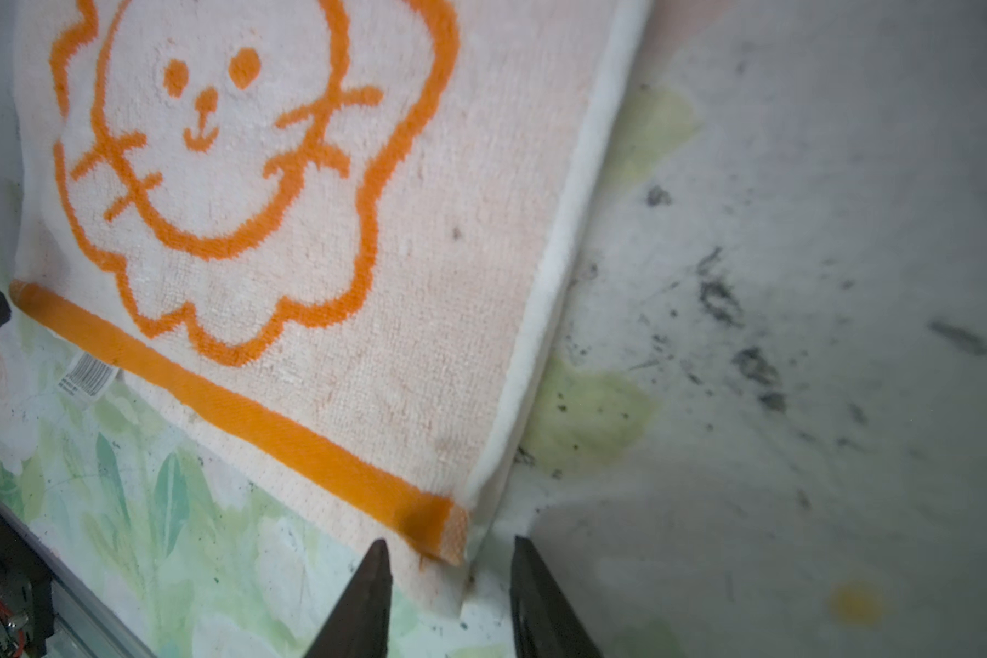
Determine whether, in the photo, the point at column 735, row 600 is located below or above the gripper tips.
below

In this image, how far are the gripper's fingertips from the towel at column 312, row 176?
about 100 mm

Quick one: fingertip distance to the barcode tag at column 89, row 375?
about 197 mm

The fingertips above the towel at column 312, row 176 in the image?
no

